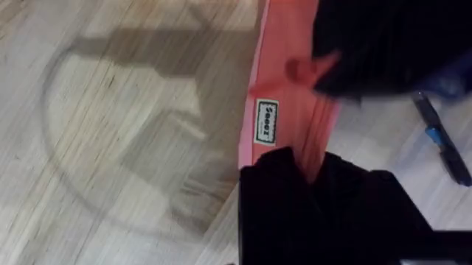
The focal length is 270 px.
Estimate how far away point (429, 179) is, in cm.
30.8
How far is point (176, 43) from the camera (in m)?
0.234
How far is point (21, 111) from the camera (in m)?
0.222
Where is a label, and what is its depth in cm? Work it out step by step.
Pixel: (267, 122)
Edges: (264, 145), (267, 98)
Span in pixels = √((267 - 264)² + (145 - 98)²) = 47 px
Physical span ≈ 3.4 cm
Depth = focal length × physical span / span in pixels = 270 × 3.4 / 47 = 19.5 cm
